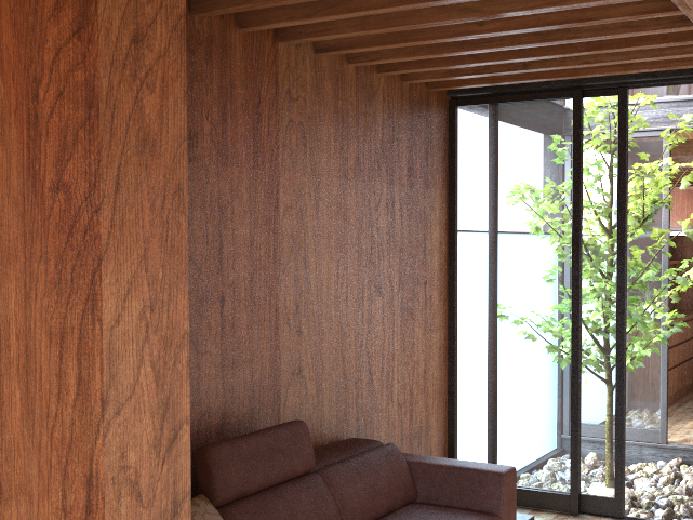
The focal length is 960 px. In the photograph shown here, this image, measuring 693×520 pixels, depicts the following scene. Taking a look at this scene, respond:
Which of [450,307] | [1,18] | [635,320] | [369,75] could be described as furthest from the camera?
[635,320]

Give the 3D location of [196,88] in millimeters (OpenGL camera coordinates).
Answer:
(-550, 629, -3546)

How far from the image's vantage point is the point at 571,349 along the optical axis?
5.08m

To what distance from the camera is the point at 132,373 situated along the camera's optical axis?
2064 millimetres

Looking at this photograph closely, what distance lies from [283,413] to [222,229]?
2.86 ft

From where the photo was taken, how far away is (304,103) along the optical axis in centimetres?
416

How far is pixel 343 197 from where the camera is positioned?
14.6ft

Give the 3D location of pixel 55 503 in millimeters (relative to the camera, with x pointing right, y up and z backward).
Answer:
(-570, -477, -1881)

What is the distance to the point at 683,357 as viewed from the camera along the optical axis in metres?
8.94

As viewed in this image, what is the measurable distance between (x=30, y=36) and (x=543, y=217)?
3.74 metres

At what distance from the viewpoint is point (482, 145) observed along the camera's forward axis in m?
5.35

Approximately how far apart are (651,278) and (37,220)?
4.45 metres

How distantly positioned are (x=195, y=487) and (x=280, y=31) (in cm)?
186

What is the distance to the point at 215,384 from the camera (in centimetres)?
365

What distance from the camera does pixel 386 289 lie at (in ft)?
15.8

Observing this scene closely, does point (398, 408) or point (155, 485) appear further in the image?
point (398, 408)

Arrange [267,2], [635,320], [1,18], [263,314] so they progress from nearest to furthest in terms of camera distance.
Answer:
[1,18], [267,2], [263,314], [635,320]

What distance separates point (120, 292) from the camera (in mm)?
2034

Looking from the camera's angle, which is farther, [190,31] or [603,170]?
[603,170]

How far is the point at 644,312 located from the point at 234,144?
3312 millimetres

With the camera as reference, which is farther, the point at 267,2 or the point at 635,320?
the point at 635,320

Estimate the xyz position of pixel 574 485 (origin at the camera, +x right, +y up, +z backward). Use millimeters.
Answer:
(1223, -1211, -5083)

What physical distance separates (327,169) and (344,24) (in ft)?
2.38
